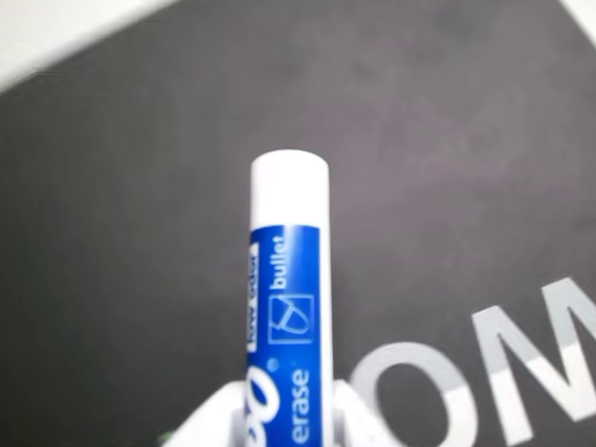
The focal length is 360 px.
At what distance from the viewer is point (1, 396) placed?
14.1cm

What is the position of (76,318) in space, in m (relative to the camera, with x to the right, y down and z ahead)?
(-0.085, 0.037, 0.141)

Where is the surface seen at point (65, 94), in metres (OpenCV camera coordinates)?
(-0.102, -0.056, 0.162)

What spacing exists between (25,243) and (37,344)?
0.136 feet

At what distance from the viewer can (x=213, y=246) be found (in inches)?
5.35

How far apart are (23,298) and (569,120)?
213mm

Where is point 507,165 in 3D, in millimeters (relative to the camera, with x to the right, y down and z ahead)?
(70, -19, 122)

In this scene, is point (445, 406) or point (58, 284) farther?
point (58, 284)

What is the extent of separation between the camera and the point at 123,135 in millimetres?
152

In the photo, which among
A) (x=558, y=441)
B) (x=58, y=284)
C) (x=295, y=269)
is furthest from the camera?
(x=58, y=284)

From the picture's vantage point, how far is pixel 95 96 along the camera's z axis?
0.520 feet

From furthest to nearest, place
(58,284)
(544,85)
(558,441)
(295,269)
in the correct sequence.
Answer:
(58,284), (544,85), (558,441), (295,269)

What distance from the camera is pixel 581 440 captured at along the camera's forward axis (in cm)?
10.3

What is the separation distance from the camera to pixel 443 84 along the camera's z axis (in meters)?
0.131

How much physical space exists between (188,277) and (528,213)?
0.119 metres

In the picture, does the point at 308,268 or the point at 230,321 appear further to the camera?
the point at 230,321

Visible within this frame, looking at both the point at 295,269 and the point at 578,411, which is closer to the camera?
the point at 295,269

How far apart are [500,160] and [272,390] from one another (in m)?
0.104

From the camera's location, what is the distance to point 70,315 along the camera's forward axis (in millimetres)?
142

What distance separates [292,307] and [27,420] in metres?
0.130

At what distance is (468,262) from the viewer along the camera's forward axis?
4.65 inches

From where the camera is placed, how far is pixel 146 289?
0.138 m

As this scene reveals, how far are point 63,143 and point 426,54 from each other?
0.152 meters
